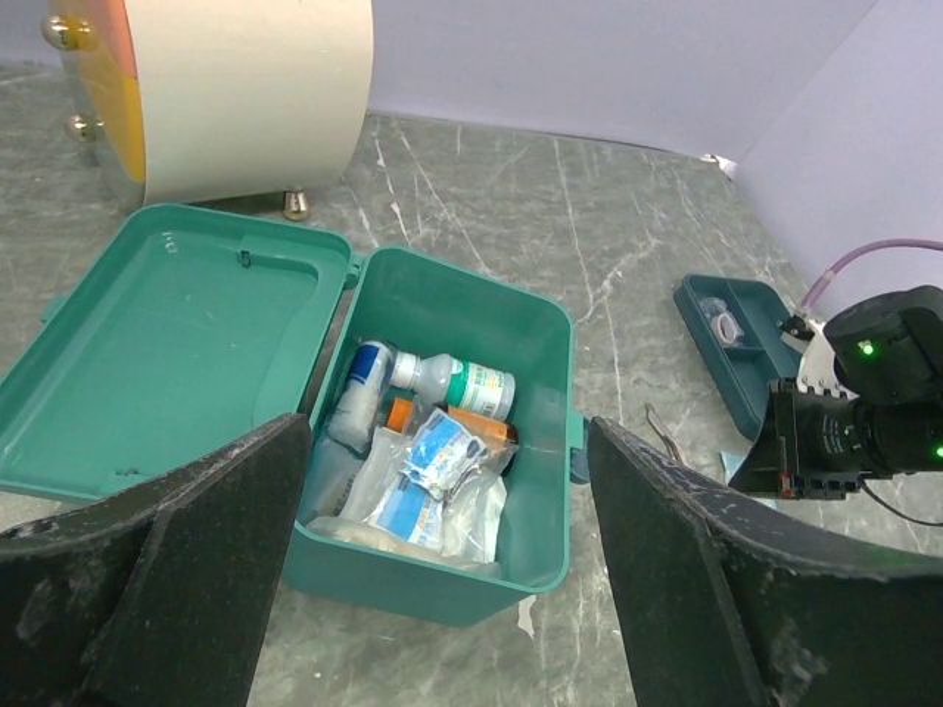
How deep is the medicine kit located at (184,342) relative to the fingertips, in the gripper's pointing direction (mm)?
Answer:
~154 mm
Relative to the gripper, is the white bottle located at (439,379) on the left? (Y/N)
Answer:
Y
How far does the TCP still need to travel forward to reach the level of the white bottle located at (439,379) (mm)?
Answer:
~200 mm
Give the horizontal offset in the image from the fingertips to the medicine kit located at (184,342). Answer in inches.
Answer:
7.2 in left
